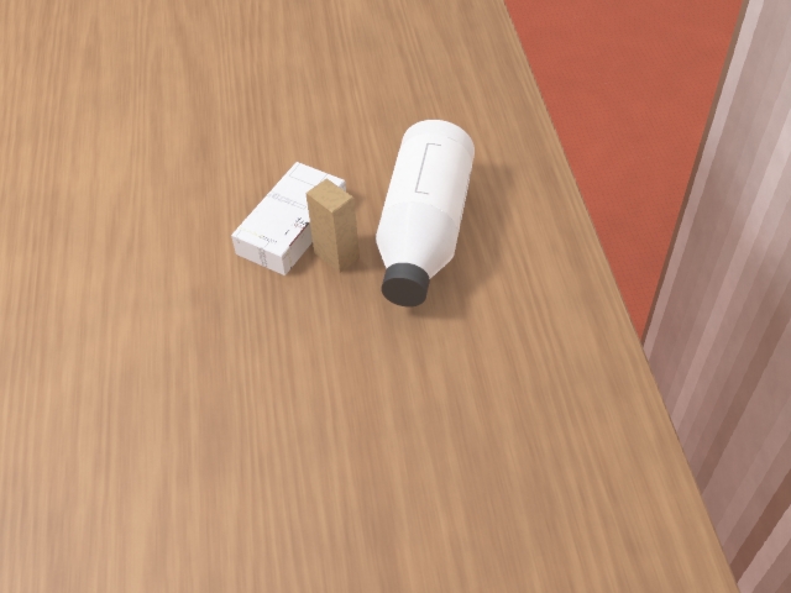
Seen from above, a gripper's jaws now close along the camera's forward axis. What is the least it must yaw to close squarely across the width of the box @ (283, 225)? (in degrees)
61 deg
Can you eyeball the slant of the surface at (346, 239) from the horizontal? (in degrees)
90 deg
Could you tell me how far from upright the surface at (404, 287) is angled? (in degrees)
0 deg
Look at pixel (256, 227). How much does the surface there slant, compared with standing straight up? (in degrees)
90 deg
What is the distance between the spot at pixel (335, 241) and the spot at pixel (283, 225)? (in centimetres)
4.8 cm
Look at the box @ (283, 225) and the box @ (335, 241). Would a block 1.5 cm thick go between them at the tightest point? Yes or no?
no
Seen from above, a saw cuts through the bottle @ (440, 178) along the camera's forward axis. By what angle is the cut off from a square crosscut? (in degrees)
79 deg
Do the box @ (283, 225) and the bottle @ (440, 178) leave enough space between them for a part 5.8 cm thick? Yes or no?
no
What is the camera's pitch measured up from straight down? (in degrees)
38 deg
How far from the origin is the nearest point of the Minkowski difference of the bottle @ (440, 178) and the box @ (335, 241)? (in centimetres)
1.4 cm
